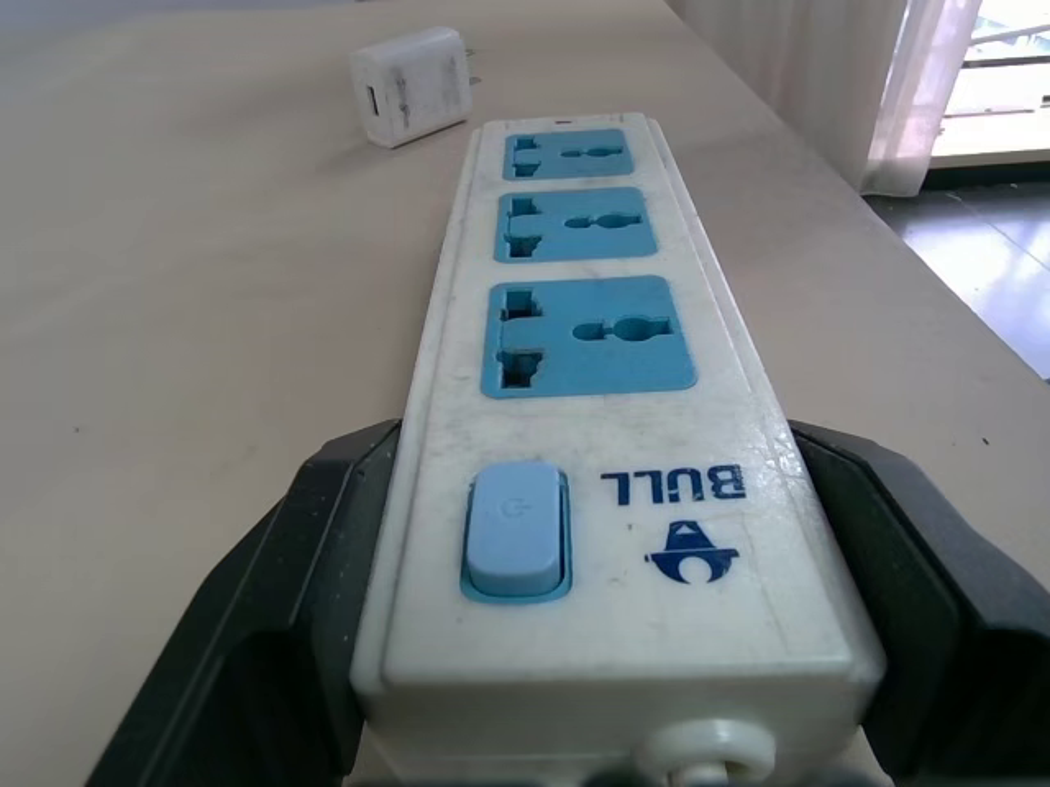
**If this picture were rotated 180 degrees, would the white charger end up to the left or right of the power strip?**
right

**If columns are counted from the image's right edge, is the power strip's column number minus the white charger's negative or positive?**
negative

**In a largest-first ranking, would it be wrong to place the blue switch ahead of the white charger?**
yes

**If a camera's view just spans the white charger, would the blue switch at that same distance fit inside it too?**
yes

